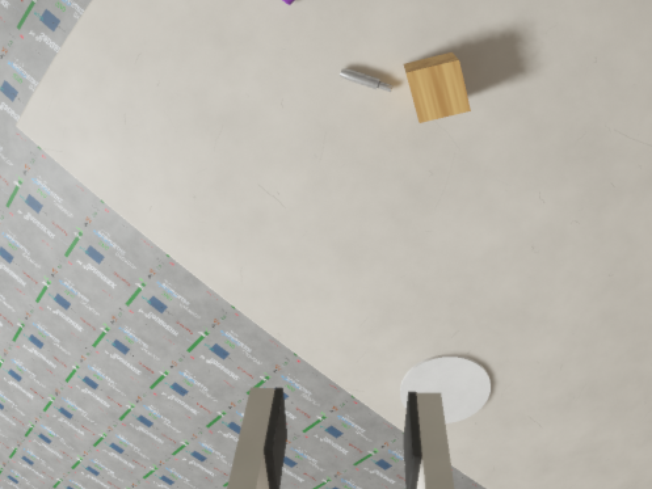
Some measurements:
The Euclidean distance from the cube seen at (437, 87) to the plug seen at (365, 80) measures 0.057 metres.
The z-distance from the camera to the cube seen at (437, 87) is 0.368 metres.
The distance between the lens and the coaster seen at (453, 382) is 0.530 metres.
By my estimate, the spot at (430, 361) is 0.520 metres from the camera.
The direct distance between the spot at (430, 361) and the coaster seen at (453, 382) works out to 0.036 metres.
From the lens, the plug seen at (365, 80) is about 0.399 metres away.
